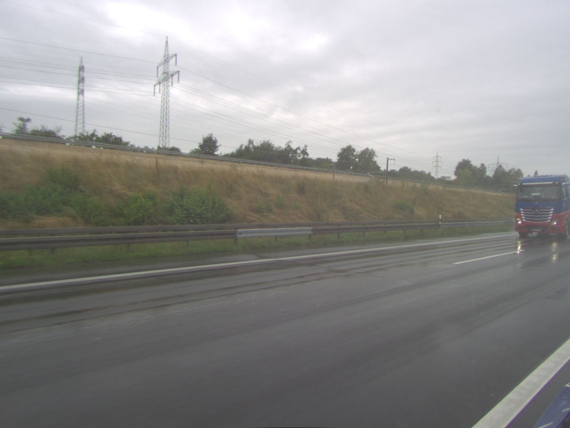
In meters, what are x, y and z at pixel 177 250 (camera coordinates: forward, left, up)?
(11.92, 3.58, -1.16)

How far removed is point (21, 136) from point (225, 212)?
56782 millimetres

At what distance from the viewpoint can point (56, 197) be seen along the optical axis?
1332 cm

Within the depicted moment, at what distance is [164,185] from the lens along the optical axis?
17899mm

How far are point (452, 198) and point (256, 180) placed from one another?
2438cm

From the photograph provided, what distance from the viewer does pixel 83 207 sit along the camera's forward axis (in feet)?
44.8

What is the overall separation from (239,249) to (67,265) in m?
5.44

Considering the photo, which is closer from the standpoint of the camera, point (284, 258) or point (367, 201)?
point (284, 258)

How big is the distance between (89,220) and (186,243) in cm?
413

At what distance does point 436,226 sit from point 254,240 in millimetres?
14327

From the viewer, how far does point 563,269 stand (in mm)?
8763

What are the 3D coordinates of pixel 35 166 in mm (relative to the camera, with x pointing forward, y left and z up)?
(15476, 10735, 1988)

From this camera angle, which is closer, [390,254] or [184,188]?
[390,254]

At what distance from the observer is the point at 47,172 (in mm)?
14043

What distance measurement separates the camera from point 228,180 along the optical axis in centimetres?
2136

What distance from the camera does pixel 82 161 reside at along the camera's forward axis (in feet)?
57.0

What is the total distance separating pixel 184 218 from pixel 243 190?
20.0ft

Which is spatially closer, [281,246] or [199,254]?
[199,254]

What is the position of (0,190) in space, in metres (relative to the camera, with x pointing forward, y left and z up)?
(12.88, 10.14, 0.81)

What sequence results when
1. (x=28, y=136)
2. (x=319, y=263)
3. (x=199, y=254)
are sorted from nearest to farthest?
(x=319, y=263) → (x=199, y=254) → (x=28, y=136)

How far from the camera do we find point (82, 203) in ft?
45.3

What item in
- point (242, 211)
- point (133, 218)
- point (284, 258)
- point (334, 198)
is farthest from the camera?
point (334, 198)

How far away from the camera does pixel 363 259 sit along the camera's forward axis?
10.4m
